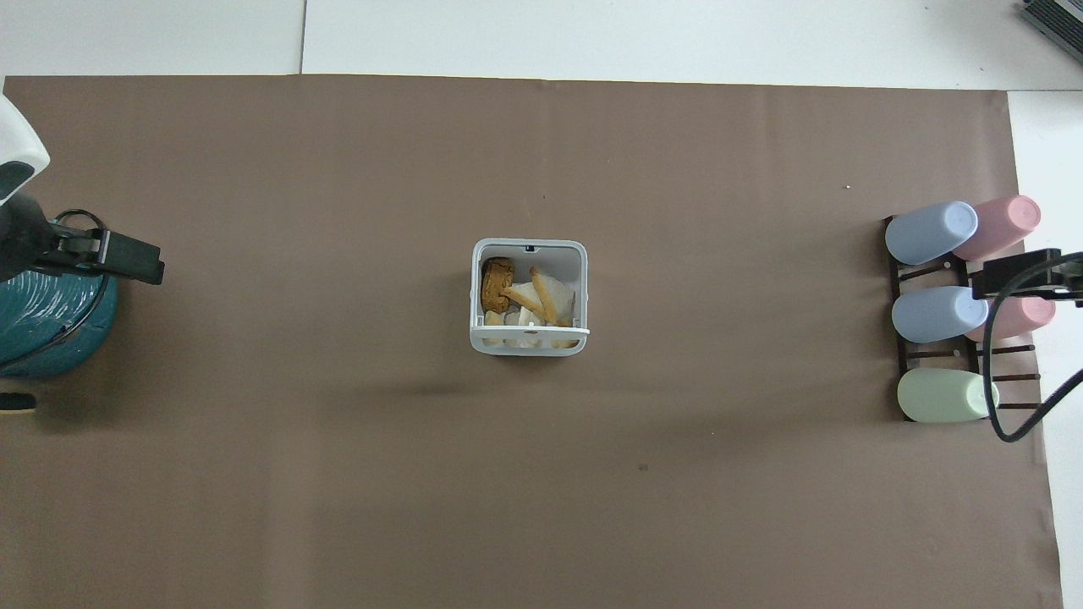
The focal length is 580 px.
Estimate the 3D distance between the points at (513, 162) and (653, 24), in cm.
33.2
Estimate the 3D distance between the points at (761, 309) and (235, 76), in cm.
90.8
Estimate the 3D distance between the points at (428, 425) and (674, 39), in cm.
72.7
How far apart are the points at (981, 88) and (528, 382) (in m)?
0.869
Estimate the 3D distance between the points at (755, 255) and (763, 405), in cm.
22.8
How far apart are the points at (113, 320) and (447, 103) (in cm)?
59.8
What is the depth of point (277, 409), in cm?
84.9
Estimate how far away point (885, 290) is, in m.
0.886
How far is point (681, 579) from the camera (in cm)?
82.6
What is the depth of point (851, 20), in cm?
96.2
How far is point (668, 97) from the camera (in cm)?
93.1
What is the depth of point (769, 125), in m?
0.925
